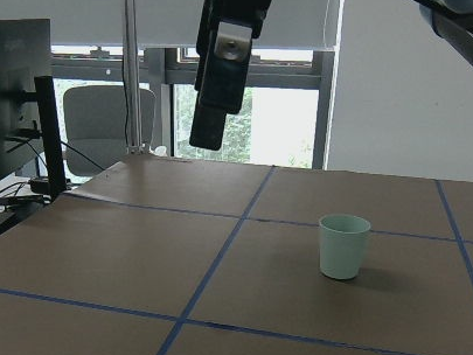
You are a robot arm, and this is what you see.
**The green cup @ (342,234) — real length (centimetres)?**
10.2 centimetres

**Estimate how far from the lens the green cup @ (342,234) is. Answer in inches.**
31.6 inches

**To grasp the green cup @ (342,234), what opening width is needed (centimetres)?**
6.9 centimetres

